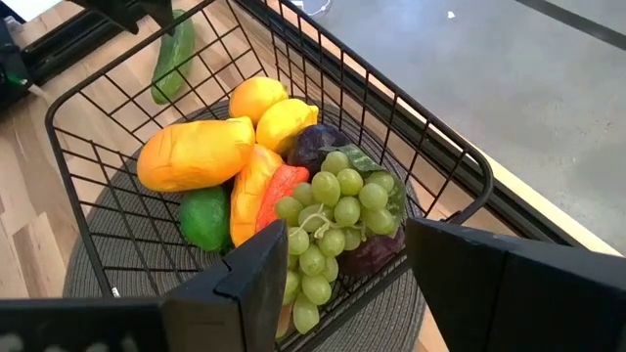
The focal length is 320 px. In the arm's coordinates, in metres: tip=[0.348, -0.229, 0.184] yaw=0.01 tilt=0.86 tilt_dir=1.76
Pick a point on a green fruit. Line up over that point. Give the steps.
Green fruit: pixel (205, 206)
Going straight down, the gripper lands at: (370, 286)
Gap right in the image ≈ -0.143 m
Gap up in the image ≈ 0.074 m
Image right, in the arm's axes = (cos(yaw), sin(yaw)) = (cos(0.01), sin(0.01)) = (1.000, 0.010)
Image up, in the arm's axes = (-sin(yaw), cos(yaw)) = (-0.010, 1.000)
Move = gap right × image right + gap up × image up = -0.143 × (1.000, 0.010) + 0.074 × (-0.010, 1.000) = (-0.144, 0.073) m
New position = tip + move = (0.348, -0.229) + (-0.144, 0.073) = (0.204, -0.156) m
Distance to move = √((-0.144)² + 0.073²) = 0.161 m
Lined up to begin with (within 0.02 m)? 0.161 ≥ 0.02, so no
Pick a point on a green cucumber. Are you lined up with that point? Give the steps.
Green cucumber: pixel (177, 44)
Going straight down, the gripper lands at: (370, 286)
Gap right in the image ≈ -0.238 m
Gap up in the image ≈ 0.320 m
Image right, in the arm's axes = (cos(yaw), sin(yaw)) = (cos(0.01), sin(0.01)) = (1.000, 0.010)
Image up, in the arm's axes = (-sin(yaw), cos(yaw)) = (-0.010, 1.000)
Move = gap right × image right + gap up × image up = -0.238 × (1.000, 0.010) + 0.320 × (-0.010, 1.000) = (-0.241, 0.318) m
New position = tip + move = (0.348, -0.229) + (-0.241, 0.318) = (0.107, 0.089) m
Distance to move = √((-0.241)² + 0.318²) = 0.399 m
Lined up (within 0.02 m)? 0.399 ≥ 0.02, so no
